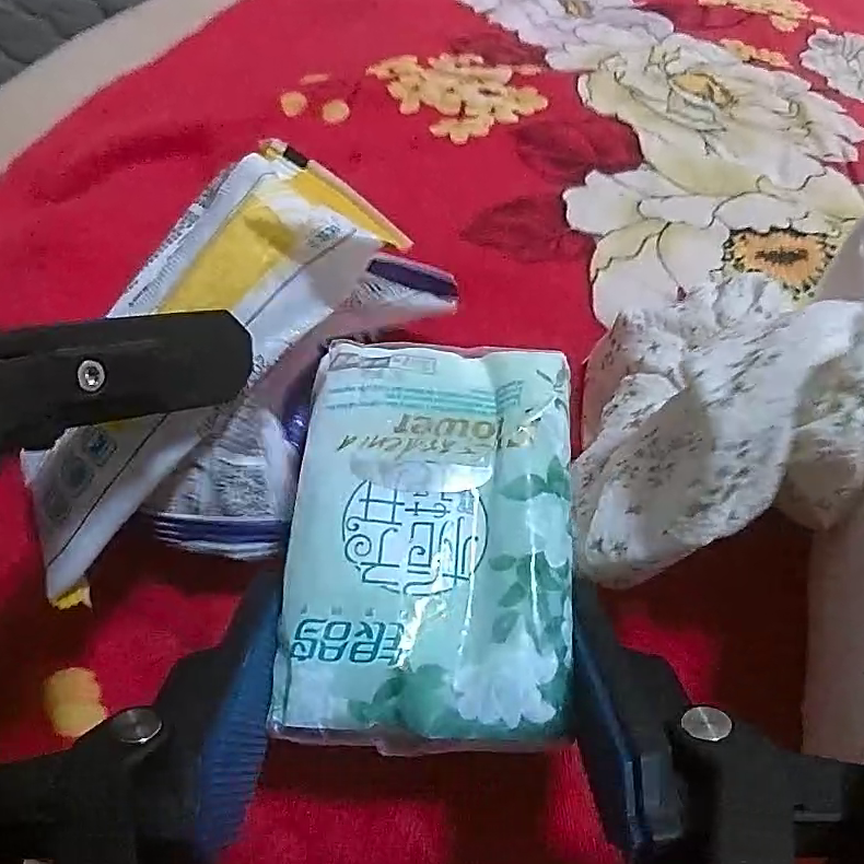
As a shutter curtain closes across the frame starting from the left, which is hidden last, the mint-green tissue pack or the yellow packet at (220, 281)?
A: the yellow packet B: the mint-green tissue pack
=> B: the mint-green tissue pack
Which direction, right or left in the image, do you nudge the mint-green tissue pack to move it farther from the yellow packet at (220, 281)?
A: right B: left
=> A: right
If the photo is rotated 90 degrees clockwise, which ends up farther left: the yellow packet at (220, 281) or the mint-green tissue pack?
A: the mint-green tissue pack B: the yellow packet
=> A: the mint-green tissue pack
